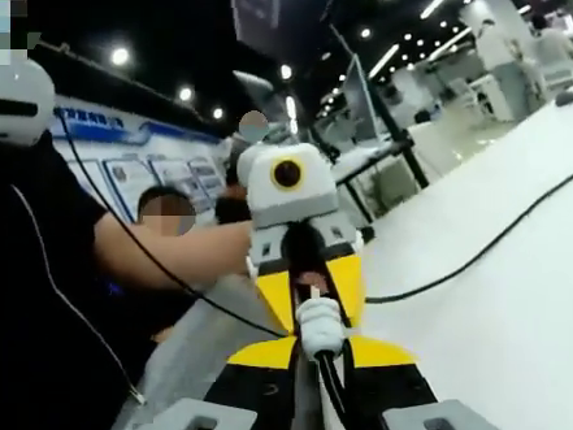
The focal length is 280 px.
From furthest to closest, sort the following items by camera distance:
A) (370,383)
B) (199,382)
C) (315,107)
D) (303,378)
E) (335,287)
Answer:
(315,107) → (303,378) → (199,382) → (335,287) → (370,383)

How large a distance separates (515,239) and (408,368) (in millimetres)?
305

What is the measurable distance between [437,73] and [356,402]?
6.10m

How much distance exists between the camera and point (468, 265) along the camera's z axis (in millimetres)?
287

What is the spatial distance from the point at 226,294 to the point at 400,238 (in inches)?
13.27

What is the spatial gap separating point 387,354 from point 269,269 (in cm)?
10.9

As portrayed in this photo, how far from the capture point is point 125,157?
2273 millimetres

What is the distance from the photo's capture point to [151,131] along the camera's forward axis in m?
2.90

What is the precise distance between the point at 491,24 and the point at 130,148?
4.50 meters

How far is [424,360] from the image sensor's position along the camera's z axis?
214 millimetres

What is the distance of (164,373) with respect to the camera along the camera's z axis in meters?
0.23

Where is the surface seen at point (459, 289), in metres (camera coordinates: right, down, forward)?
(0.199, 0.090, 0.266)

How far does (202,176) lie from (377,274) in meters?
3.54

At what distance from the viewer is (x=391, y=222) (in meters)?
0.60

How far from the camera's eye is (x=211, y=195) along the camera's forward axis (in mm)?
3621

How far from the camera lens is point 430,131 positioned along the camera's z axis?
1701 mm

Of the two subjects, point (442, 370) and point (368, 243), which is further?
point (368, 243)

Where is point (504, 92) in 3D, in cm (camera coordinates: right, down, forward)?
(279.8, -157.7, 244.1)

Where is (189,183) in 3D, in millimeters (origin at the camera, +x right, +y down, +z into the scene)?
(-1213, -376, 3235)

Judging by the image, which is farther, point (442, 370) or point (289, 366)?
point (442, 370)

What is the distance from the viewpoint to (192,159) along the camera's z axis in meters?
3.63

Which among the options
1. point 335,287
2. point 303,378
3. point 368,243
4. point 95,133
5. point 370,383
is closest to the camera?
point 370,383

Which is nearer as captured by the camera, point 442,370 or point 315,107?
point 442,370
